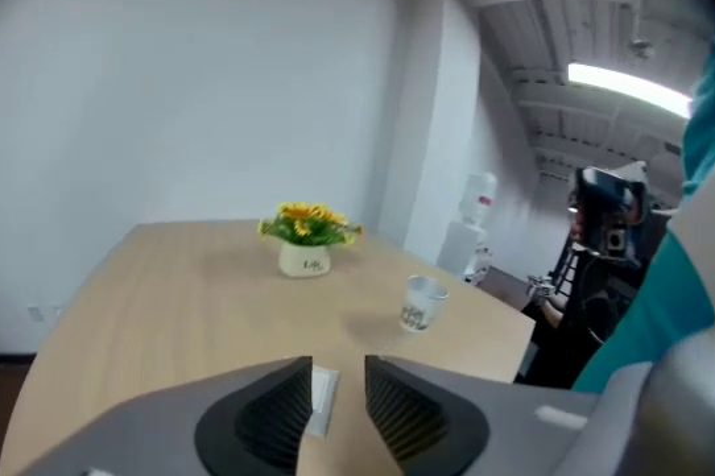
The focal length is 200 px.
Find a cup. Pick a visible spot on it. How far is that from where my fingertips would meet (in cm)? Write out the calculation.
Where the fingertips would meet: at (349, 354), depth ≈ 11.0 cm
Cup: at (422, 302), depth ≈ 31.0 cm
Forward = object depth - fingertip depth = 31.0 - 11.0 = 20.0 cm
Right of the fingertips ≈ 13.5 cm
Down from the fingertips ≈ 1.2 cm
Distance = √(forward² + right² + down²) = √(20.0² + 13.5² + 1.2²) = 24.2 cm
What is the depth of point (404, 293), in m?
0.45
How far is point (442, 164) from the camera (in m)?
1.06
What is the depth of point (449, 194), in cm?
121.2
